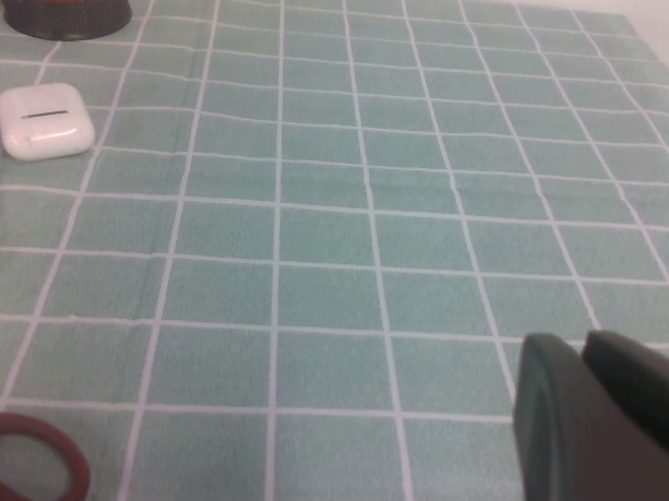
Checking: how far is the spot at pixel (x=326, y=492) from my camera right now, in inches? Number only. 10.0
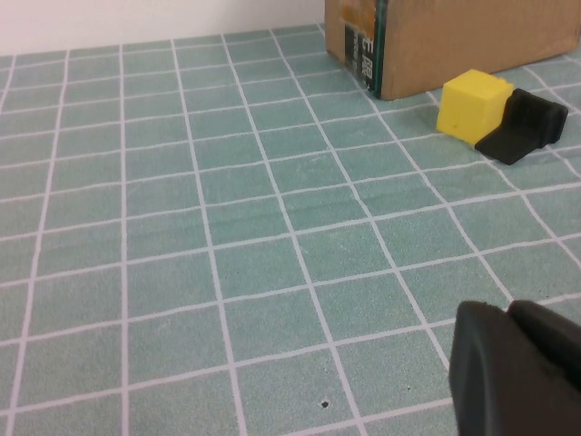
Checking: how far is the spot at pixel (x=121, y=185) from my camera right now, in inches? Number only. 15.2
